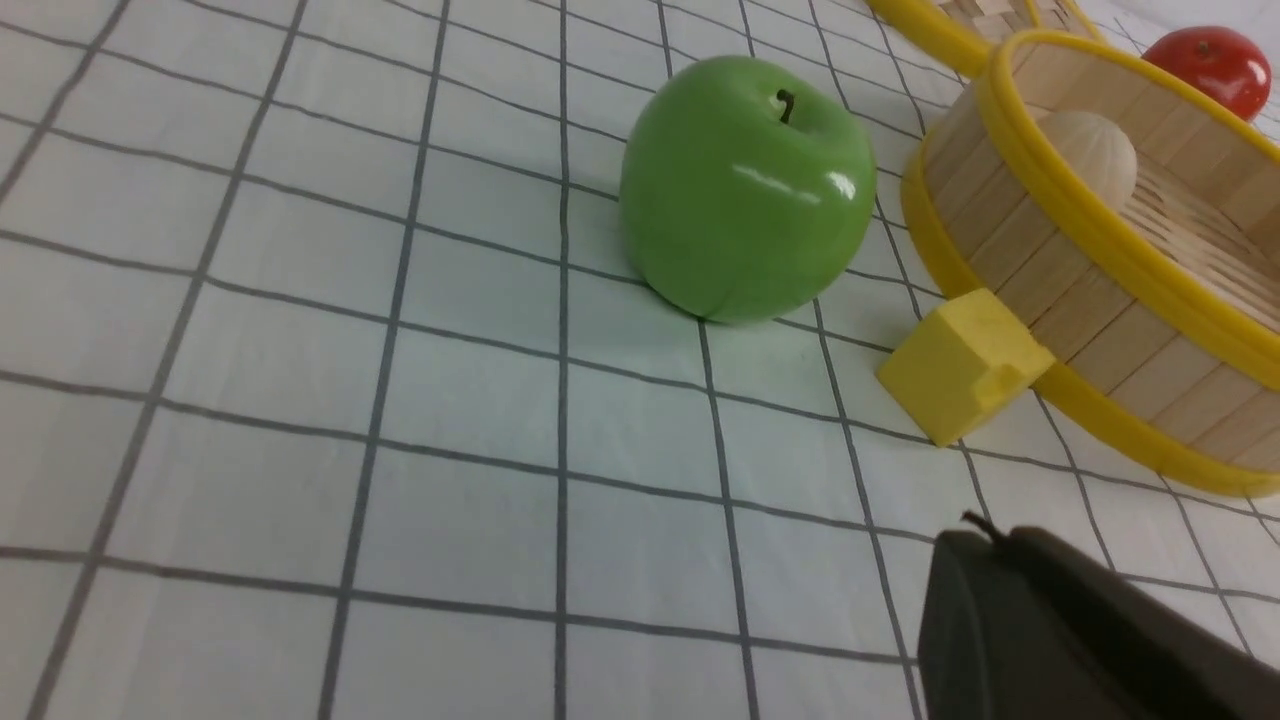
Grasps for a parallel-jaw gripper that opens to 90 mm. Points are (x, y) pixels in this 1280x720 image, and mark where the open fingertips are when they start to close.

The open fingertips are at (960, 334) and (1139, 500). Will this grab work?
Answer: No

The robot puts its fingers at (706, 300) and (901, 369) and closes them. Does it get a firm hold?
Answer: No

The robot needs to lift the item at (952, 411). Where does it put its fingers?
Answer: [[856, 356], [1034, 418]]

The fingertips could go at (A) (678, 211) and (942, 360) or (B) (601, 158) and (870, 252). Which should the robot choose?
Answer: B

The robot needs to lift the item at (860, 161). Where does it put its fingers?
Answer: [[604, 141], [867, 252]]

